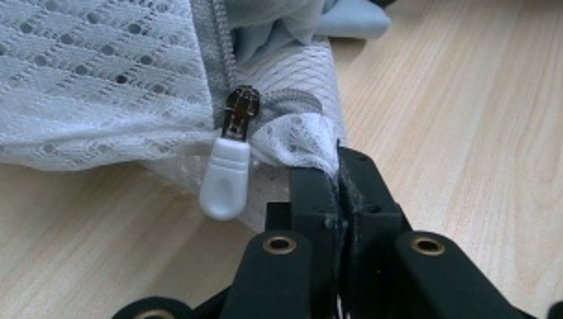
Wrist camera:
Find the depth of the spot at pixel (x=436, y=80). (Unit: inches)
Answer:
7.6 inches
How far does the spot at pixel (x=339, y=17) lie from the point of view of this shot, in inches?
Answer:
7.2 inches
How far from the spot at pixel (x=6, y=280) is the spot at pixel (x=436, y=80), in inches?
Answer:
7.4 inches
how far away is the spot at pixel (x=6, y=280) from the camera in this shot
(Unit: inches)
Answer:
4.8 inches
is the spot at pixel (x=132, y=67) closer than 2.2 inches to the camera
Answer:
no
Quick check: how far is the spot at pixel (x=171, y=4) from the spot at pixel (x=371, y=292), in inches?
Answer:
3.3 inches
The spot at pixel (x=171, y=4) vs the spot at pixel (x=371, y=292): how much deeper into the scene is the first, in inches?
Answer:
1.0 inches
